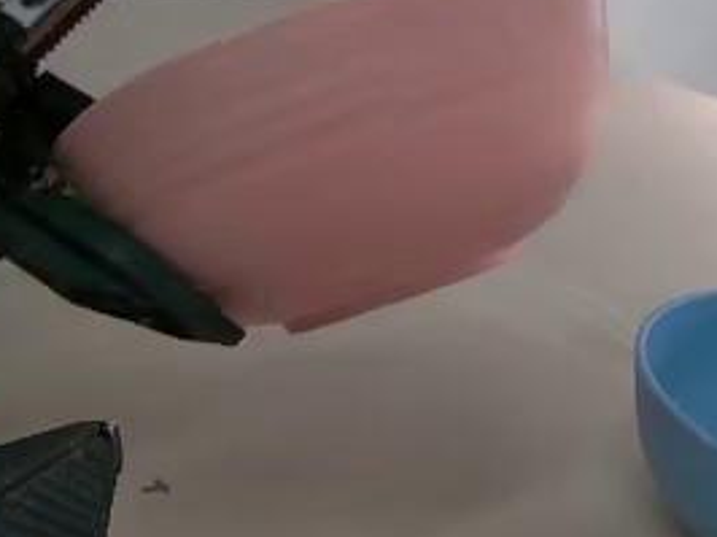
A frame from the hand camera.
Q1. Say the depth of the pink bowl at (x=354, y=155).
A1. Around 0.230 m.

